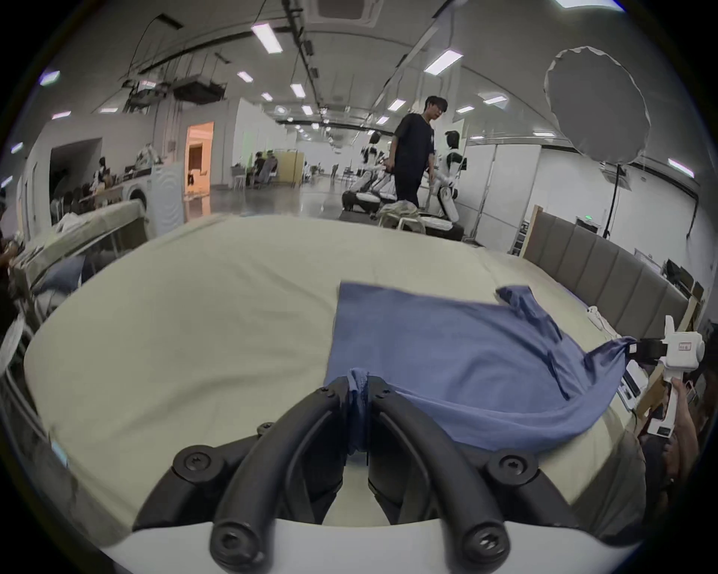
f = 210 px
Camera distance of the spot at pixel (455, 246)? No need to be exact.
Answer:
1005 mm
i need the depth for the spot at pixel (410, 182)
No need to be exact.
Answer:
1930 mm
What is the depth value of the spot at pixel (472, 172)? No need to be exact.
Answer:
3232 mm
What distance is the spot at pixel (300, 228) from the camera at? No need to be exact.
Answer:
839 mm
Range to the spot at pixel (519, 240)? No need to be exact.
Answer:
2308 mm
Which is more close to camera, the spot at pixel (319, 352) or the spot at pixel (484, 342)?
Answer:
the spot at pixel (319, 352)
